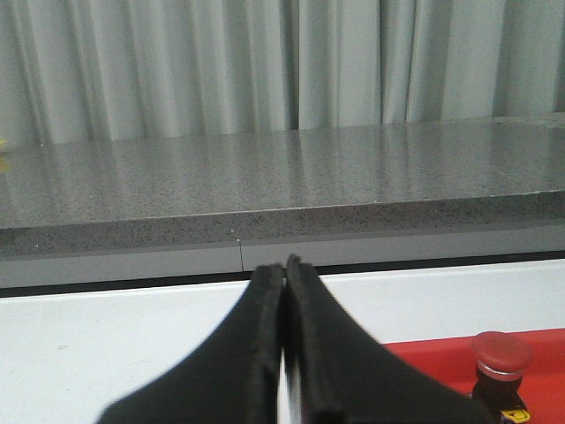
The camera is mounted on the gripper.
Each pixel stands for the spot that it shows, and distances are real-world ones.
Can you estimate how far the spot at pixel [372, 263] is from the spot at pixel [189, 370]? 54.2 cm
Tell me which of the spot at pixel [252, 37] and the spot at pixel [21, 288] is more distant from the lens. The spot at pixel [252, 37]
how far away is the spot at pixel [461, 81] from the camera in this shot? 99.7 cm
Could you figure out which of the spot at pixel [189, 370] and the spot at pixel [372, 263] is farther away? The spot at pixel [372, 263]
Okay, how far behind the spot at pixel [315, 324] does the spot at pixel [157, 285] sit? 49.4 cm
